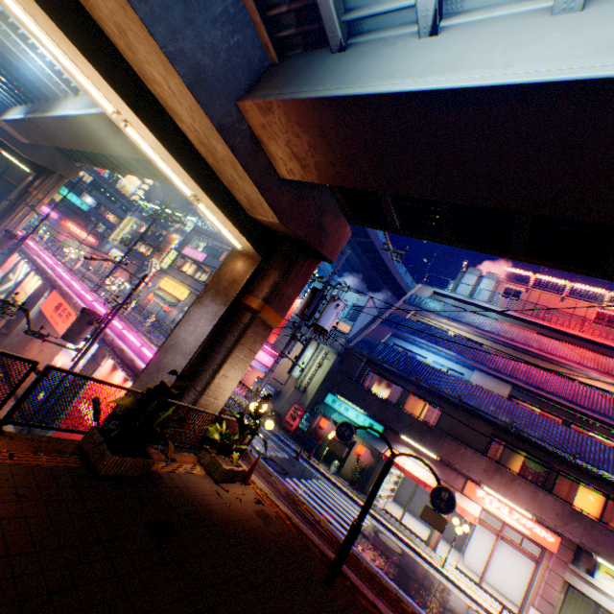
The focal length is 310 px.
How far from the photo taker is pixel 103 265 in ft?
169

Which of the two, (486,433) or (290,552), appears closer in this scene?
(290,552)

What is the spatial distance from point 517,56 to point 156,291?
37.1 meters

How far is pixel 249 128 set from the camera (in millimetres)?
7016

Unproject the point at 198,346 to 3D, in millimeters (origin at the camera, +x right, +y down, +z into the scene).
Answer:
(-3511, 1284, 9898)

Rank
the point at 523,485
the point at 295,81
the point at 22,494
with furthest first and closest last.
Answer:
the point at 523,485, the point at 295,81, the point at 22,494

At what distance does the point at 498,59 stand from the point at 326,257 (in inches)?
291

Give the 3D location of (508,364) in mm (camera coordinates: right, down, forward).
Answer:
(12848, 3632, 19531)

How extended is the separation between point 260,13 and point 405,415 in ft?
60.1

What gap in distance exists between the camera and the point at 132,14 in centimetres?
493

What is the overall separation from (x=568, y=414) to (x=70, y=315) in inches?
1196

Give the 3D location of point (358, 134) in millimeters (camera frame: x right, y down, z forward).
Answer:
(935, -3136, 5590)

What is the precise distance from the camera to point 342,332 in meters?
25.4

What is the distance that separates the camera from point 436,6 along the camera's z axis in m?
4.45

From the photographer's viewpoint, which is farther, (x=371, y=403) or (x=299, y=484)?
(x=371, y=403)

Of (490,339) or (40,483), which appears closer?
(40,483)

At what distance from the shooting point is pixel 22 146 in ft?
87.4

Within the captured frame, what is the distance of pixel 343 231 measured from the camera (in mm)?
11234

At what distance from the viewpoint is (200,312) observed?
418 inches

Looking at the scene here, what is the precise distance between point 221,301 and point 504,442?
56.8 ft

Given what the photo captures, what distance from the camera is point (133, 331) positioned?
16703 millimetres

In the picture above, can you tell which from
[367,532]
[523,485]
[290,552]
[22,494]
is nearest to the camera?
[22,494]

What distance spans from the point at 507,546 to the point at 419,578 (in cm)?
892
